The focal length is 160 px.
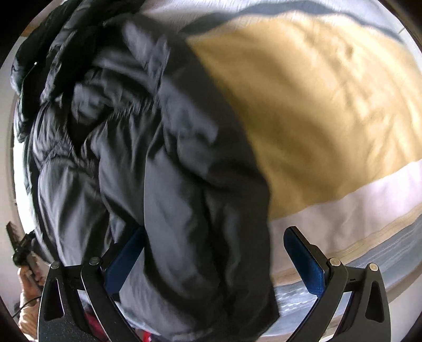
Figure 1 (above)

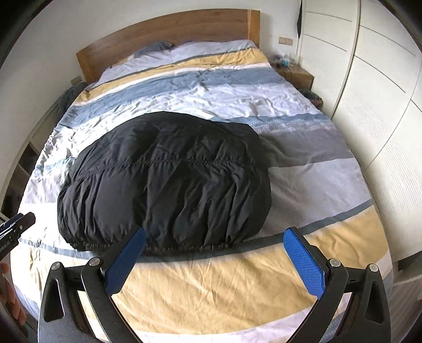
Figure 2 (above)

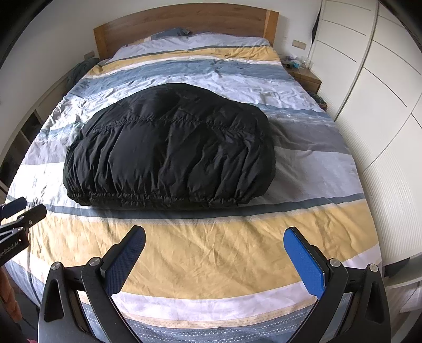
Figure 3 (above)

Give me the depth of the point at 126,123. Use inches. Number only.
12.5
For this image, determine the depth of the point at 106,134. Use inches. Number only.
12.1
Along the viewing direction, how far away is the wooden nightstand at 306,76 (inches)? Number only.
44.5
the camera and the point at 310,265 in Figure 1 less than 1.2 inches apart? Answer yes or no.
No.
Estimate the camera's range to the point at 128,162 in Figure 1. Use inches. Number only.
4.0
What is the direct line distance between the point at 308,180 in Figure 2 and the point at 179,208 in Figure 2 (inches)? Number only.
13.9
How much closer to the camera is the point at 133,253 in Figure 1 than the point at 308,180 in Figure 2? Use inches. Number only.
12.4
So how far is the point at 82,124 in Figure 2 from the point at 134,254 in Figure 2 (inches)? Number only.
40.7
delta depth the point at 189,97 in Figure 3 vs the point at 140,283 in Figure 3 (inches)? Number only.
4.8
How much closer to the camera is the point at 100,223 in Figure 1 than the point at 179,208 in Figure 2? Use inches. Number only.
5.6
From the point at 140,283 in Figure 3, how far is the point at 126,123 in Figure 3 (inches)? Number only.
13.9
